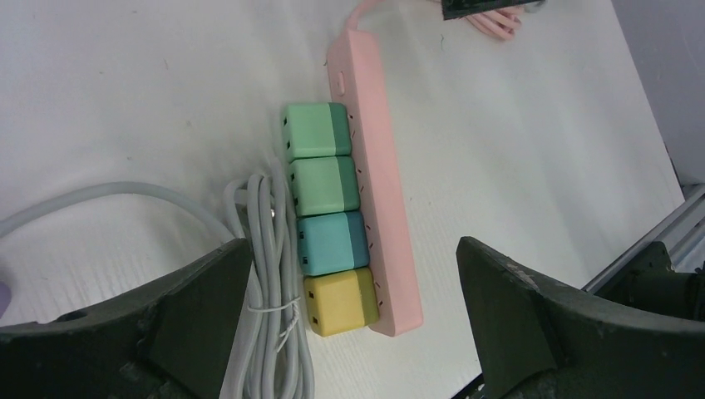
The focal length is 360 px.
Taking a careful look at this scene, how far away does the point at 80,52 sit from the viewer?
0.222 metres

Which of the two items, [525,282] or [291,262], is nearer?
[525,282]

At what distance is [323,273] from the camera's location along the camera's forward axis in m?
0.247

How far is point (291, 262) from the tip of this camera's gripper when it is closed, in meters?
0.102

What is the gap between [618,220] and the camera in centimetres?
45.9

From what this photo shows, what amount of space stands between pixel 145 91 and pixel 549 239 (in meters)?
0.400

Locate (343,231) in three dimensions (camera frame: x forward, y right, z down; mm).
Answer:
(255, -10, 22)

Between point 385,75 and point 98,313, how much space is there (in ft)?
0.971

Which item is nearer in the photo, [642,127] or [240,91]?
[240,91]

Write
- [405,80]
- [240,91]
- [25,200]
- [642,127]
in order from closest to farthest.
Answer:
[25,200], [240,91], [405,80], [642,127]

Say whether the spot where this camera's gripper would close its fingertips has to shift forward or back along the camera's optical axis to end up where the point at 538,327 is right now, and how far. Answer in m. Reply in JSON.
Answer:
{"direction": "back", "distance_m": 0.065}

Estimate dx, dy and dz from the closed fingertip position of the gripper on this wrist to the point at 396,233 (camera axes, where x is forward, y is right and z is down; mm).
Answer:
(107, 30, 5)

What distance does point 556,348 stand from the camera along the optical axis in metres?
0.077

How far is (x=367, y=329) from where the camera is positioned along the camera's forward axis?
282 mm

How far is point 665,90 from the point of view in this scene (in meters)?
0.580

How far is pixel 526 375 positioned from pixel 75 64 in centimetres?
28.4

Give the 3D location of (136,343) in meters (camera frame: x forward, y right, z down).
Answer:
(0.072, -0.045, 0.029)

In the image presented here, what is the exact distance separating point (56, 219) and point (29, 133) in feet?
0.172

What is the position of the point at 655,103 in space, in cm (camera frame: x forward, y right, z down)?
(58.7, 49.1, -16.1)

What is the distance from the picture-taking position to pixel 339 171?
262mm

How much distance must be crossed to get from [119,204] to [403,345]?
0.230 meters

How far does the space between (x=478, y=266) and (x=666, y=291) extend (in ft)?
1.332

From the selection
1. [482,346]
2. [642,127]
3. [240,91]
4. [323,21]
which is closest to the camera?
[482,346]

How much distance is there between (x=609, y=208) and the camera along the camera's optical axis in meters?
0.453

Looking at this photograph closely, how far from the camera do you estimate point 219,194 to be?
0.810ft

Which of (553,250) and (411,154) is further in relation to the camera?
(553,250)

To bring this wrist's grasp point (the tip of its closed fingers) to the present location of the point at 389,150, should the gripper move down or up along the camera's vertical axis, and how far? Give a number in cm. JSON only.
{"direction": "up", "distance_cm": 5.5}
